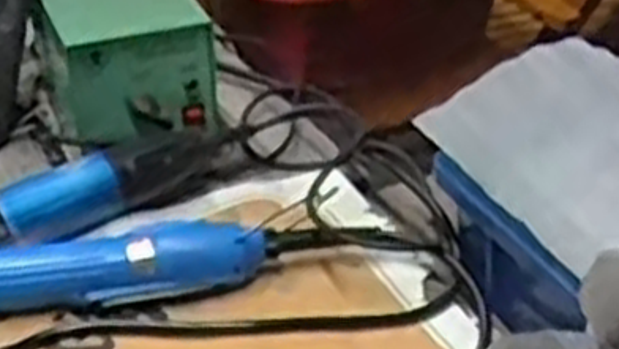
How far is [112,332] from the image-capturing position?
0.634 meters

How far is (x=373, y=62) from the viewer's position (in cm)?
112.3

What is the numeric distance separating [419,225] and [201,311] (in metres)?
0.158

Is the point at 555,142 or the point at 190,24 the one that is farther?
the point at 190,24

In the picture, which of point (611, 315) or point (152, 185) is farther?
point (152, 185)

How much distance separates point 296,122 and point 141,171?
0.505 ft

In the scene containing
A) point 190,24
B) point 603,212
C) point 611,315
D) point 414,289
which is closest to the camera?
point 611,315

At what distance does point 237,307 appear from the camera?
0.655 m

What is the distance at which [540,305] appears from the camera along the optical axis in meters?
0.616

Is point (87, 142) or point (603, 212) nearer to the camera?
point (603, 212)

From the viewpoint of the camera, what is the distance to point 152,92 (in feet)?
2.482

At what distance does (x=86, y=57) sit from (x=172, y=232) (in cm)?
14.4

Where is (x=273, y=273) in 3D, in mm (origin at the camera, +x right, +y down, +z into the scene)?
(-20, 57, 676)

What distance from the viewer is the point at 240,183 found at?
76.1 centimetres

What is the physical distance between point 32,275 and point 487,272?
0.246 metres

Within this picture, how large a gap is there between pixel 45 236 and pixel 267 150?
7.42 inches

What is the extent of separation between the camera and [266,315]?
64.7 centimetres

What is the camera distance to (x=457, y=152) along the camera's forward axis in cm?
64.2

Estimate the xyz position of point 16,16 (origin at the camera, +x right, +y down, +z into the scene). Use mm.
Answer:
(-191, -103, 782)

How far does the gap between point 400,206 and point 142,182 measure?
0.162 m

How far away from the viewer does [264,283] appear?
0.672 m

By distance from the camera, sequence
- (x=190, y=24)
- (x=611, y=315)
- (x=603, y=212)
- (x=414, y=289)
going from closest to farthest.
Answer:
(x=611, y=315)
(x=603, y=212)
(x=414, y=289)
(x=190, y=24)

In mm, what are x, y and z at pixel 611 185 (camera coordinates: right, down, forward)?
(154, 6, 590)
